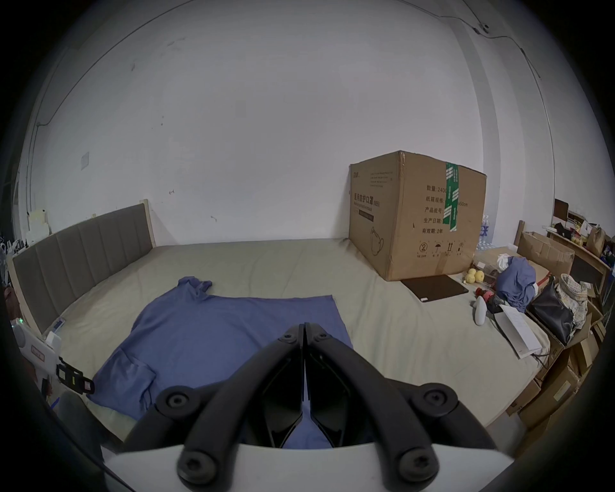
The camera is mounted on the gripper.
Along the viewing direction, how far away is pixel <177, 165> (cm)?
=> ~97.1 cm
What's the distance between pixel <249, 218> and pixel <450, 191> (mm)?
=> ~1118 mm
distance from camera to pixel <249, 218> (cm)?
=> ~114.6 cm
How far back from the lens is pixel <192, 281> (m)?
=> ~0.617 m
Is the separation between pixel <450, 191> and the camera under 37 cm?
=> no
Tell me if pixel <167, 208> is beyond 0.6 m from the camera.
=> yes
